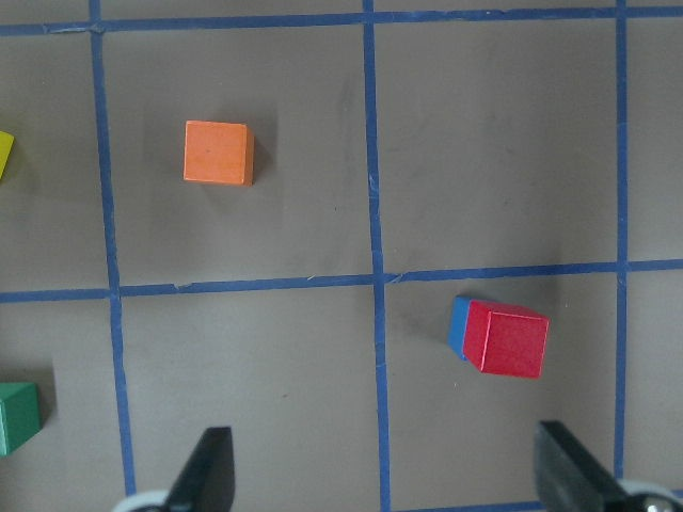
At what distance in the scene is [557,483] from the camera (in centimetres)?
12.8

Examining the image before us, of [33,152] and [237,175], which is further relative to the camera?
[33,152]

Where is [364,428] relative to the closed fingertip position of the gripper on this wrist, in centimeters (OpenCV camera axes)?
(0.8, 10.9, 32.0)

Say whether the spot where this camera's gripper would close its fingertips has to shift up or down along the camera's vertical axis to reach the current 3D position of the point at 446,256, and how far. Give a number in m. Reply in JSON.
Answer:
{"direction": "up", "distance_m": 0.057}

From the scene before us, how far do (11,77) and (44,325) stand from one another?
8.84 inches

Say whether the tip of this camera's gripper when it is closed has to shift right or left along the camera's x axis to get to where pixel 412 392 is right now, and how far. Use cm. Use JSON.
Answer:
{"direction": "right", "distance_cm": 5.5}

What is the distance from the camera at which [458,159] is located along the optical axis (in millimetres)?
460

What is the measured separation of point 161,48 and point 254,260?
0.674ft

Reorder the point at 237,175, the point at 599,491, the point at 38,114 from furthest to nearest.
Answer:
1. the point at 38,114
2. the point at 237,175
3. the point at 599,491

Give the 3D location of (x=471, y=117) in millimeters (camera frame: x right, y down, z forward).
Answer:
(117, -127, 457)

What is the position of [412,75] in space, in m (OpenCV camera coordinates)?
(0.062, -0.164, 0.451)

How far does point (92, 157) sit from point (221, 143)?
0.134 m

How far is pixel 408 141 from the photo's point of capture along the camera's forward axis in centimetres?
45.6

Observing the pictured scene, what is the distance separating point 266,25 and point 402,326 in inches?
11.89

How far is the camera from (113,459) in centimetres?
47.2

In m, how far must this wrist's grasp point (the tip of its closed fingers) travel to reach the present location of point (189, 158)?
0.311

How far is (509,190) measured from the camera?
0.465 meters

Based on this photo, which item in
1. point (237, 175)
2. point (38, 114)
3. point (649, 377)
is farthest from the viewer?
point (649, 377)

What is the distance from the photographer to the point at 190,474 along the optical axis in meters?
0.119

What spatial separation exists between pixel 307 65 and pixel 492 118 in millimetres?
176

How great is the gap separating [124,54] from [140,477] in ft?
1.288

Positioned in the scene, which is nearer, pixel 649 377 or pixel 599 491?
pixel 599 491

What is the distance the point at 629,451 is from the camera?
0.495 meters

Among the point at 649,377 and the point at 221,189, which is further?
the point at 649,377

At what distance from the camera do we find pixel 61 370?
1.516ft

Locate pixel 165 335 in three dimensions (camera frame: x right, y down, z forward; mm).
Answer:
(-166, 74, 464)

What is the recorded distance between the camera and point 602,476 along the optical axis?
11.3 cm
